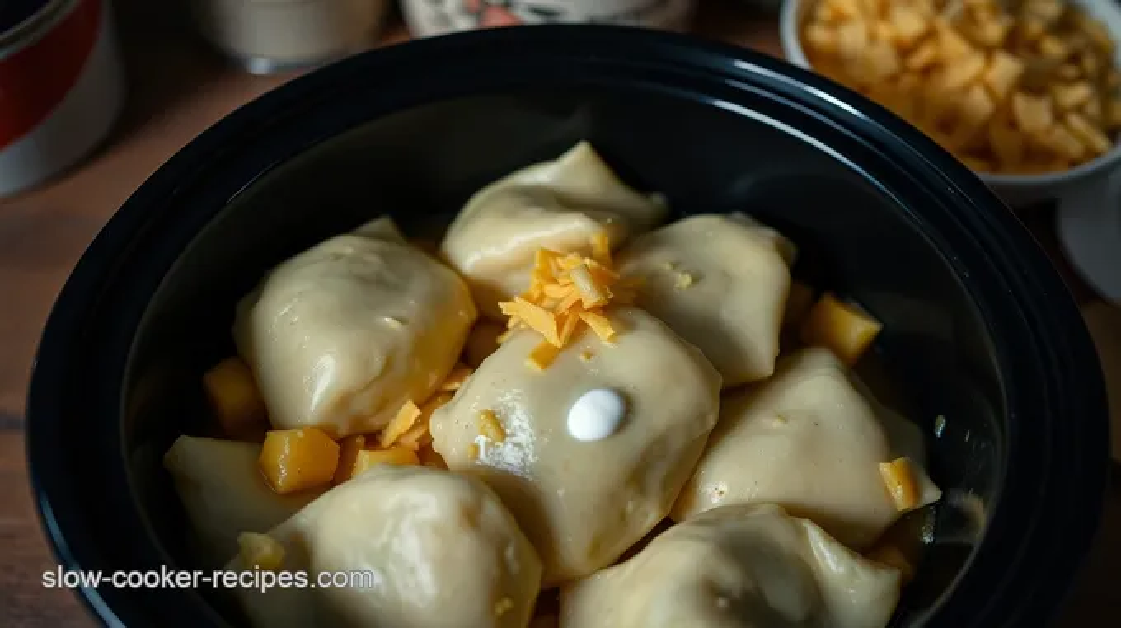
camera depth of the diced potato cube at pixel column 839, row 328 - 20.2 inches
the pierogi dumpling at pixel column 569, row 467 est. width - 2.8 inches
